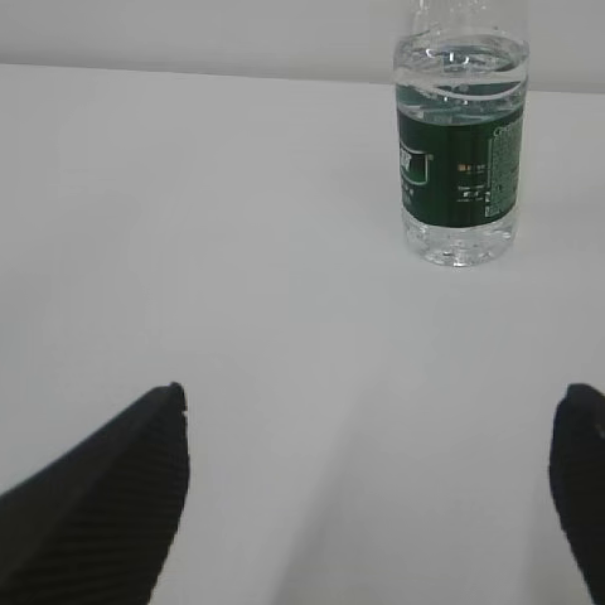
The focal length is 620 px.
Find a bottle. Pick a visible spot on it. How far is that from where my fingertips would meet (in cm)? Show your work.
Where the fingertips would meet: at (366, 410), depth ≈ 12.1 cm
Bottle: at (463, 56), depth ≈ 26.0 cm
Ahead = object depth - fingertip depth = 26.0 - 12.1 = 13.9 cm
Right of the fingertips ≈ 3.9 cm
Down from the fingertips ≈ -11.9 cm
Total distance = √(ahead² + right² + down²) = √(13.9² + 3.9² + (-11.9)²) = 18.7 cm
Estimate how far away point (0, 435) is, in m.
0.252
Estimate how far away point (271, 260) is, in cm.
33.6
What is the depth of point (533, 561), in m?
0.197
